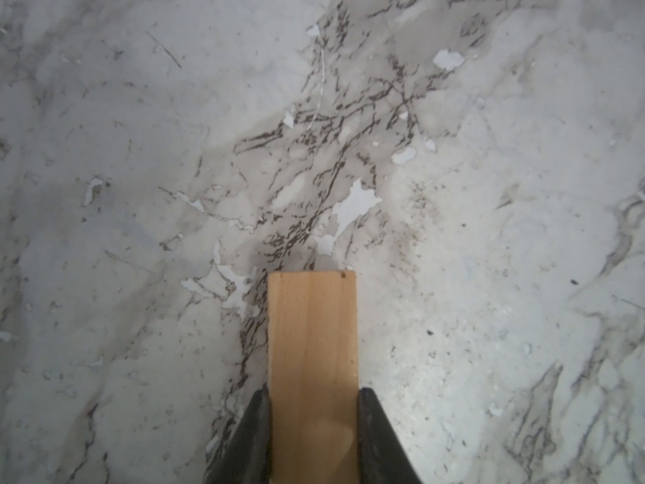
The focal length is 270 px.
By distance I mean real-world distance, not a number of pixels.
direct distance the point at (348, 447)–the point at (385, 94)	12.5 cm
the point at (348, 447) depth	8.4 cm
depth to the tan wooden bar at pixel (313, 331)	8.5 cm
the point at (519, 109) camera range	12.6 cm
